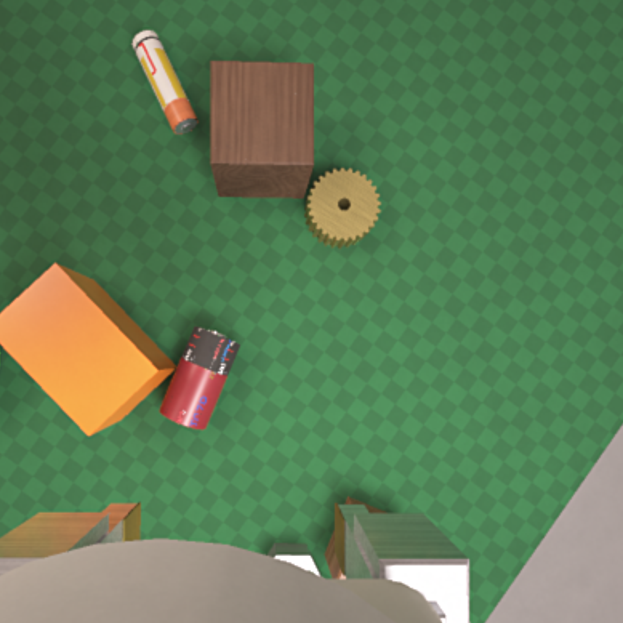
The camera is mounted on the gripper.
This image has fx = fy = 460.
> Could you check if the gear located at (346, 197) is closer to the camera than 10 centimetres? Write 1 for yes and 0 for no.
0
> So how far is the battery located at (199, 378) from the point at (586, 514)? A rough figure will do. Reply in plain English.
The point at (586, 514) lies at a distance from the battery located at (199, 378) of about 134 centimetres.
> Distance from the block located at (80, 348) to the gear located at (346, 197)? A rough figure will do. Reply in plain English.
As the crow flies, the gear located at (346, 197) to the block located at (80, 348) is 19 centimetres.
